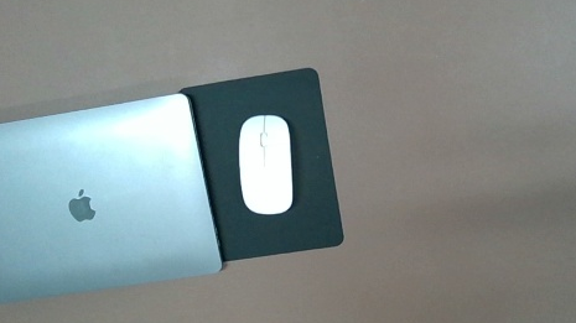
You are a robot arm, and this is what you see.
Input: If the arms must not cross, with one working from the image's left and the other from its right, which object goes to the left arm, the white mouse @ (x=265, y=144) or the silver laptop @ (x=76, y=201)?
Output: the silver laptop
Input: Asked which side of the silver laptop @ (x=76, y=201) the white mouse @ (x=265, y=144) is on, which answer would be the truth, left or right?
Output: right
